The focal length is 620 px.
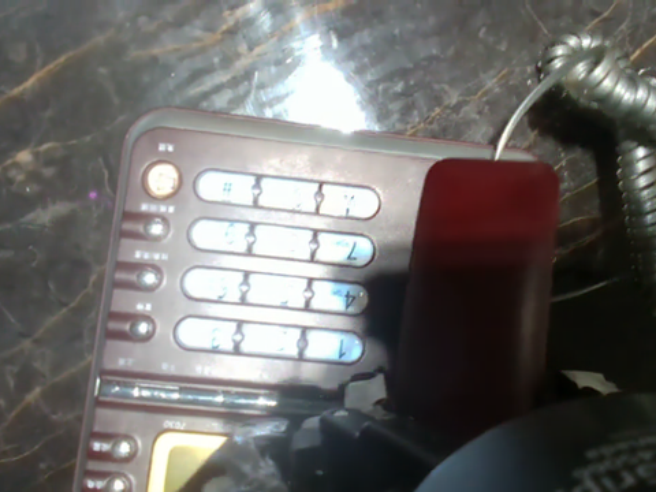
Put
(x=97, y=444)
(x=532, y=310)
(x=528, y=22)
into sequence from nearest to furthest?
1. (x=532, y=310)
2. (x=97, y=444)
3. (x=528, y=22)

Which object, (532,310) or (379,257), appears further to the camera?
(379,257)

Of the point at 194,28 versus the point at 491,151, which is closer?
the point at 491,151

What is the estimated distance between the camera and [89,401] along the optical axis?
0.23 meters

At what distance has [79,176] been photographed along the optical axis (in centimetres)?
26.9

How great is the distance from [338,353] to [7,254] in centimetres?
15.0

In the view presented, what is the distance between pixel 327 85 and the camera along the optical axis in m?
0.26

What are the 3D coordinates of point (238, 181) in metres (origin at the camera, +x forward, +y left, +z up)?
(0.235, 0.034, 0.024)

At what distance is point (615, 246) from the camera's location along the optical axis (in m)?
0.27

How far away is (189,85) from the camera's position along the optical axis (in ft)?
0.87

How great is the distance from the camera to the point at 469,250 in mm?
204

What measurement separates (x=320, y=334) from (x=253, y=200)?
56mm

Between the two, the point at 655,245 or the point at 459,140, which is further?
the point at 459,140

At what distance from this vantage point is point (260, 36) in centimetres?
26.2

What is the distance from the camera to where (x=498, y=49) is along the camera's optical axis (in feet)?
0.85

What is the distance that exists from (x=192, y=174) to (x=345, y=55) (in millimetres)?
83

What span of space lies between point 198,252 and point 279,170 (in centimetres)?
4.3

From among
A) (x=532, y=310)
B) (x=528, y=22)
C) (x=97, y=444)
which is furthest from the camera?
(x=528, y=22)

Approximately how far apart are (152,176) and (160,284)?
0.04m

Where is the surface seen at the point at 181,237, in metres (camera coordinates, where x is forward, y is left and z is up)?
(0.234, 0.055, 0.003)

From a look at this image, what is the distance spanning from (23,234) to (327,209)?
0.13 m

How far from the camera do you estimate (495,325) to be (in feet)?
0.64

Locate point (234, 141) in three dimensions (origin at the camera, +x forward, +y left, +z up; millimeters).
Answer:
(237, 35, 40)
